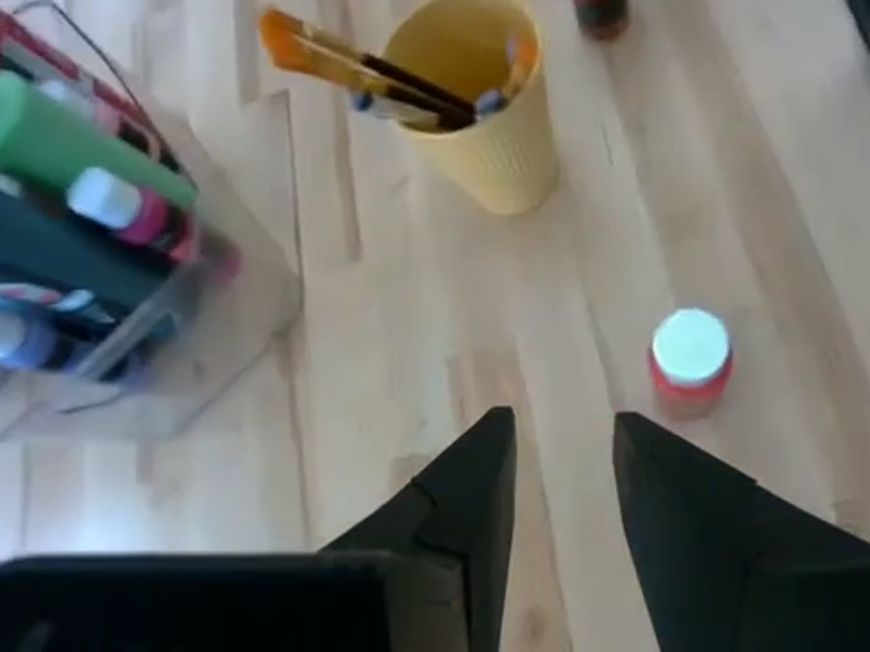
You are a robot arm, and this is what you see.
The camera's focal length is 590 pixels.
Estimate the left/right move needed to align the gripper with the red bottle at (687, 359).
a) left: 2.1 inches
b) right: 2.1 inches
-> b
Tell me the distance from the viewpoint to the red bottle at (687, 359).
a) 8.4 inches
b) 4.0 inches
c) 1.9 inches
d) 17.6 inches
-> a
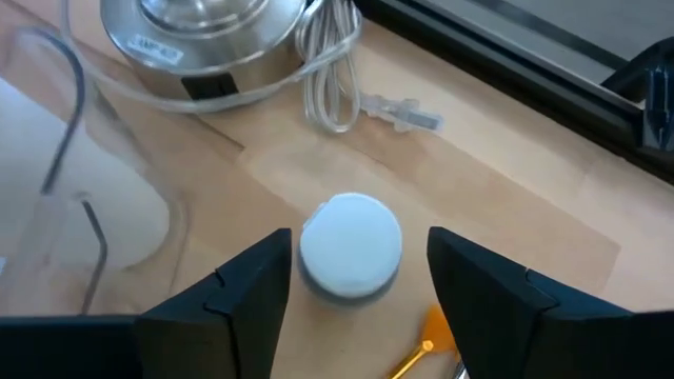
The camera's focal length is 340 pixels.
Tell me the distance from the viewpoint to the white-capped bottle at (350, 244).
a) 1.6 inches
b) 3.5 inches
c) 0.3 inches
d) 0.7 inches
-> b
